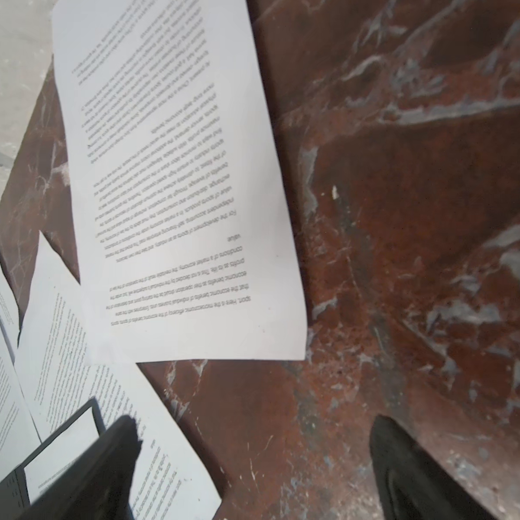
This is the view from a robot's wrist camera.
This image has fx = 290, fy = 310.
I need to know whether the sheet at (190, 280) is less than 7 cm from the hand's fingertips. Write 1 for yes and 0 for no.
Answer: 0
